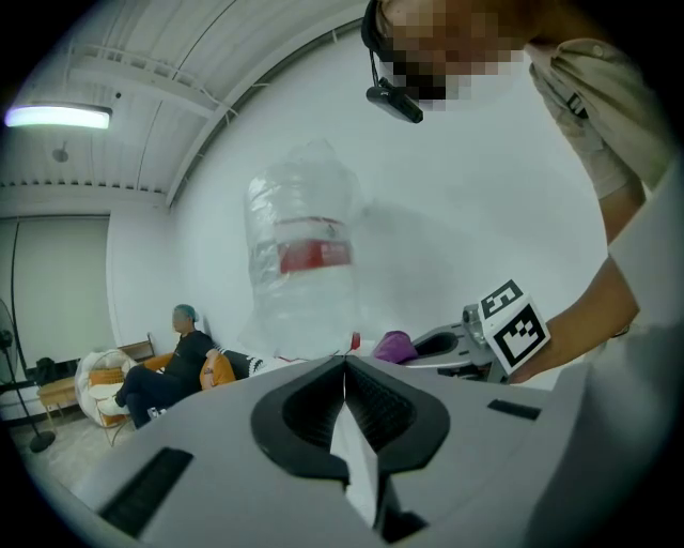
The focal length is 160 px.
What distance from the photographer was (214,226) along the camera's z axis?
109.3 cm

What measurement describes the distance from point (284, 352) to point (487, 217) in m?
0.66

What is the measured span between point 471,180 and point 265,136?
3.754ft

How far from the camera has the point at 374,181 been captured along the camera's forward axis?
0.53 m

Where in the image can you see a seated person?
[172, 369]

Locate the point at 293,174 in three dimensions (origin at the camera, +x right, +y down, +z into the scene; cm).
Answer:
(-10.6, -21.0, 30.2)

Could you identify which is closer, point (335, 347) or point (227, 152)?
point (335, 347)

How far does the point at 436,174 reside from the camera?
0.44 metres

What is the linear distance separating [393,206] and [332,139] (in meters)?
0.43

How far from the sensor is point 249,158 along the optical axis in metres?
0.86

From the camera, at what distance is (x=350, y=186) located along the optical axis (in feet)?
1.32

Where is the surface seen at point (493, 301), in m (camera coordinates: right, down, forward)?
(0.182, 0.033, 0.154)

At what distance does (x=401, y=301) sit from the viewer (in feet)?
1.70

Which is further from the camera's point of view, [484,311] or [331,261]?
[331,261]

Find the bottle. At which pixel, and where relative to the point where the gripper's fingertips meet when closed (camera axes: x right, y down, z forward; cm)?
(305, 258), offset (-7.8, -8.2, 17.7)

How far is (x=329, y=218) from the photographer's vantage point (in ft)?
1.08

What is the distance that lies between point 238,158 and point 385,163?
3.651 feet

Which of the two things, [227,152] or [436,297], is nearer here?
[436,297]

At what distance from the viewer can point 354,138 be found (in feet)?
1.79
